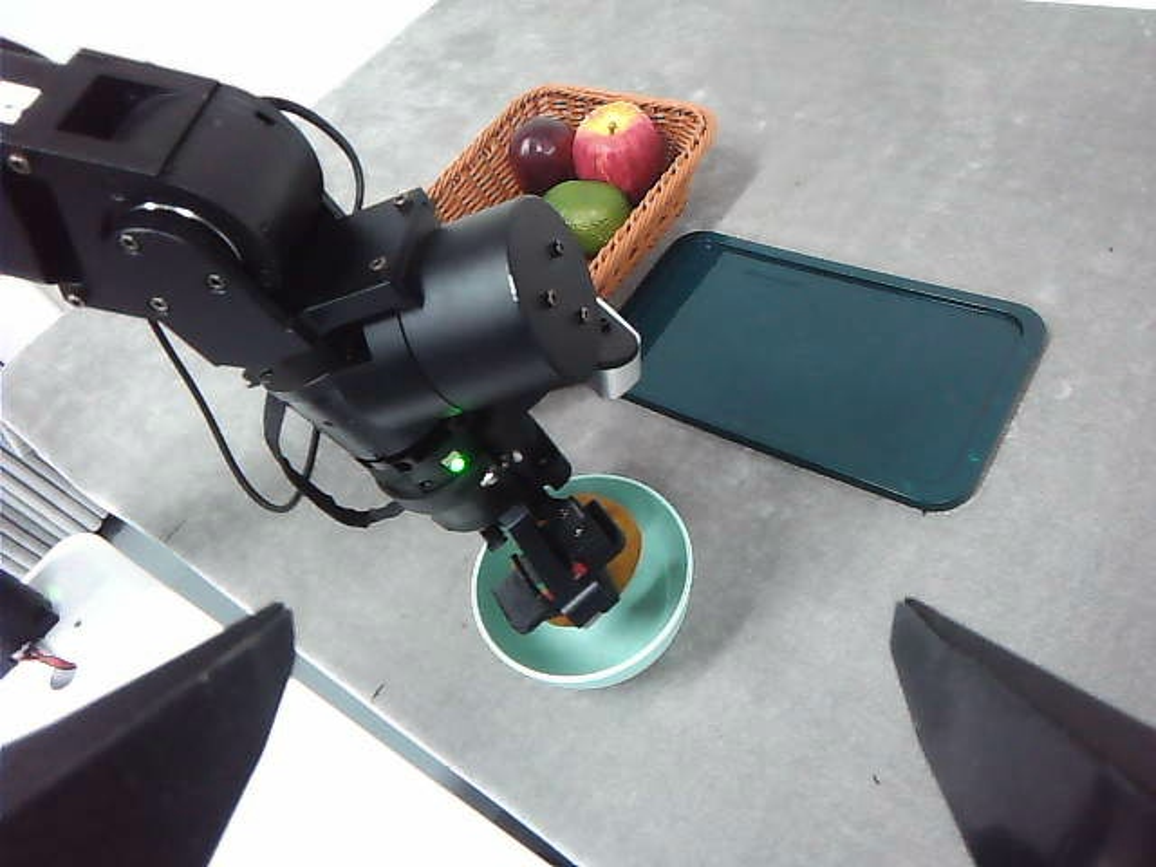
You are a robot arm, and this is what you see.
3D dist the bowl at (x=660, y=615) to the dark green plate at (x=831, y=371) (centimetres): 20.6
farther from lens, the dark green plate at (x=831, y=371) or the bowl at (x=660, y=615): dark green plate
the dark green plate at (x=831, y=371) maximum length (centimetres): 27.0
